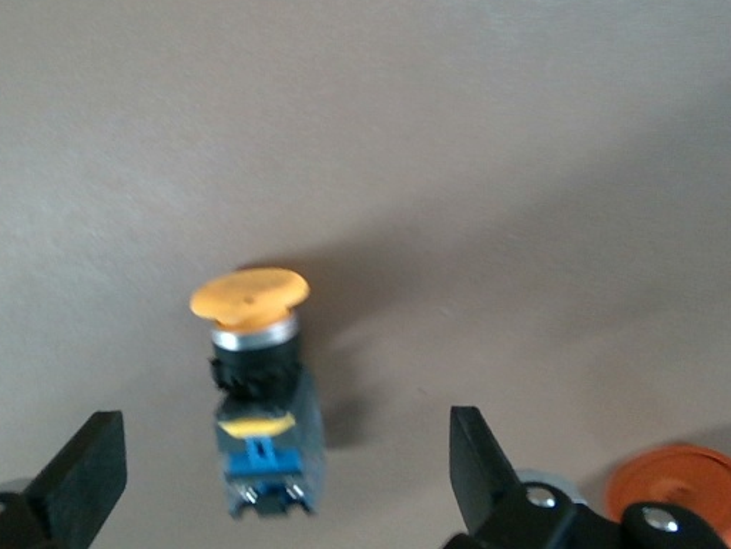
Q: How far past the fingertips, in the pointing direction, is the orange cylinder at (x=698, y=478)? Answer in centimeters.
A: 1.7
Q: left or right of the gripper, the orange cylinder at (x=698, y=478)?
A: right
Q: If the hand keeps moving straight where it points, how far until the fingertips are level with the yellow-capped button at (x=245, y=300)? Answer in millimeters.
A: 18
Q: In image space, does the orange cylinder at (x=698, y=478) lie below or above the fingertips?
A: below
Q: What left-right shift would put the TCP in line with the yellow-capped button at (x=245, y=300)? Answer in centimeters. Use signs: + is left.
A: 1.5
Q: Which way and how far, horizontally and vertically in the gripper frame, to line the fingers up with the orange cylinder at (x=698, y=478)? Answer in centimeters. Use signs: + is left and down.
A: [-13.6, 2.8]
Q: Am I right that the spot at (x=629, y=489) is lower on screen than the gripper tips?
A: yes
